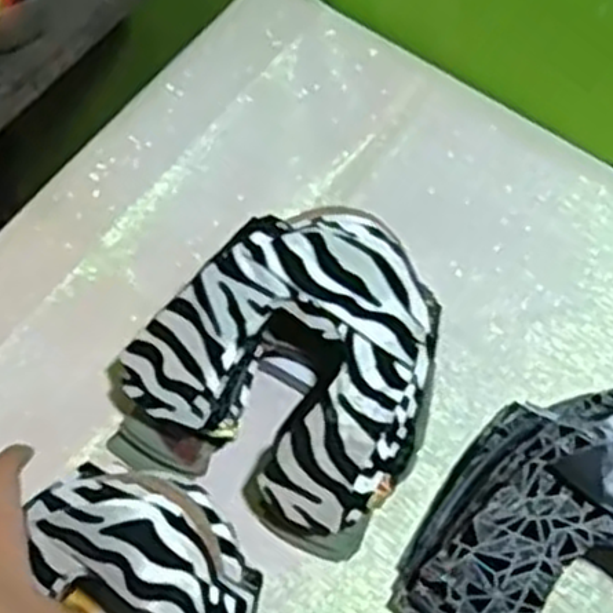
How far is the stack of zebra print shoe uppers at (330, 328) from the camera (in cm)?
59.0
